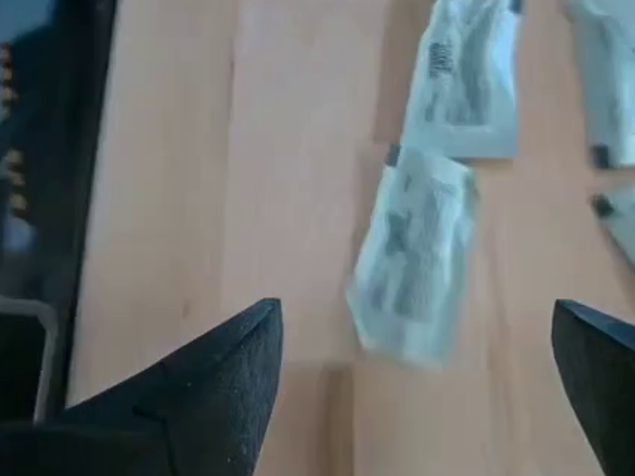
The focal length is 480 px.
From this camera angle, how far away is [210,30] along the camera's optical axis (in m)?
0.187

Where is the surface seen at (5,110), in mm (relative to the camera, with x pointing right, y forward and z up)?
(-111, 188, 46)

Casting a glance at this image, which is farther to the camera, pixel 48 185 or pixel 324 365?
pixel 48 185

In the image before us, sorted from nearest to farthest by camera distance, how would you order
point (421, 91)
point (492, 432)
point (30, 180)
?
point (492, 432), point (421, 91), point (30, 180)

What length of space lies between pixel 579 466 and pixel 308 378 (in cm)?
7.7

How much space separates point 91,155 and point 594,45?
17.6cm

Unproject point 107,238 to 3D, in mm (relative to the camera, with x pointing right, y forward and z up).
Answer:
(-71, 176, 0)

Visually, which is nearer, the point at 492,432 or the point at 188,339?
the point at 492,432

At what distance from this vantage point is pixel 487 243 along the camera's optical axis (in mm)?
138

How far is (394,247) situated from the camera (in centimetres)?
14.5

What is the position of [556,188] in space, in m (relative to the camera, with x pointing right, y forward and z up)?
(0.071, 0.136, 0.015)

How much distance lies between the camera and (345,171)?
6.18 inches

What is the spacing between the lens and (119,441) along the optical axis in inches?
2.13

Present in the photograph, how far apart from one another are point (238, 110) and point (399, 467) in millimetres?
126

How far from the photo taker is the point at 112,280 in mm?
171

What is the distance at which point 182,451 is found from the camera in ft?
0.217

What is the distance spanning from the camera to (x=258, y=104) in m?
0.172

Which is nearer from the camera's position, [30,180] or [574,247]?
[574,247]

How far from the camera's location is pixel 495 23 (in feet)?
0.502

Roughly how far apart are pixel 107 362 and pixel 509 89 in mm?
154

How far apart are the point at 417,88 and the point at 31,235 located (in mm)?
137

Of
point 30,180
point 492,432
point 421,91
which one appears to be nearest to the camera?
point 492,432
